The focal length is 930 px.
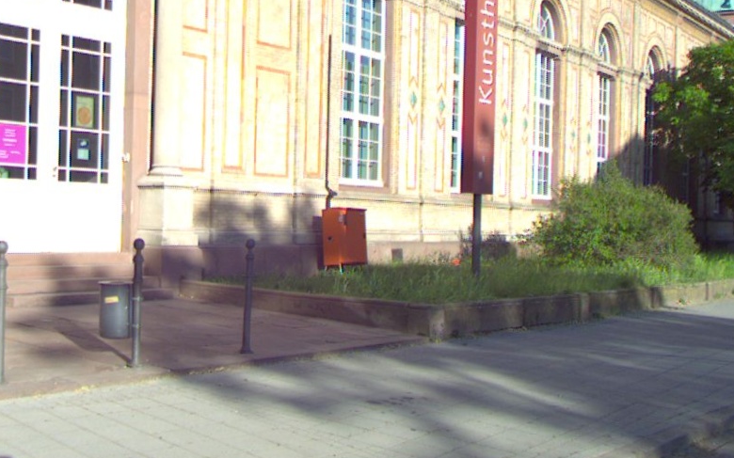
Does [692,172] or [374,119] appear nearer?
[374,119]

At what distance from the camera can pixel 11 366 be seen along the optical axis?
7247 millimetres

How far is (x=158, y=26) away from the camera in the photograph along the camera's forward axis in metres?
13.9

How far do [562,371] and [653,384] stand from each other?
0.79 meters

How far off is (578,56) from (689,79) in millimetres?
8027

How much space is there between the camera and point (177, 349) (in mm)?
8589

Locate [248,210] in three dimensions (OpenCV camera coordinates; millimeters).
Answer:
(-1988, -303, 15748)

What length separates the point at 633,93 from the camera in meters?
34.7

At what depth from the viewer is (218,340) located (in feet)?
30.5

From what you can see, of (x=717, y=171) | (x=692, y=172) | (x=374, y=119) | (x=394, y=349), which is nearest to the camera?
(x=394, y=349)

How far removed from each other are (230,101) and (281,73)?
147 centimetres

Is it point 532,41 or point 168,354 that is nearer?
point 168,354

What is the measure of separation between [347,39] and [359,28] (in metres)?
0.53

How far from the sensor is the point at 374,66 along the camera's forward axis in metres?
21.8

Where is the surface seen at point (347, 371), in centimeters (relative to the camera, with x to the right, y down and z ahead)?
(-19, 122, 845)

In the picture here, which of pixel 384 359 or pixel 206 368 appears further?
pixel 384 359

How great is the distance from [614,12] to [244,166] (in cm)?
2064

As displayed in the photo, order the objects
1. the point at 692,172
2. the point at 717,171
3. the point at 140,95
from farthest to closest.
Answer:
the point at 692,172
the point at 717,171
the point at 140,95

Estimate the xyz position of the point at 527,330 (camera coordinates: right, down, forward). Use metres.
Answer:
(1.90, 1.21, 12.22)

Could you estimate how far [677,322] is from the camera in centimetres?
1423

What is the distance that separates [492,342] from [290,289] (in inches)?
113

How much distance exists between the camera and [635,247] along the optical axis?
2075 cm

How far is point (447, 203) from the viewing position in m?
23.3
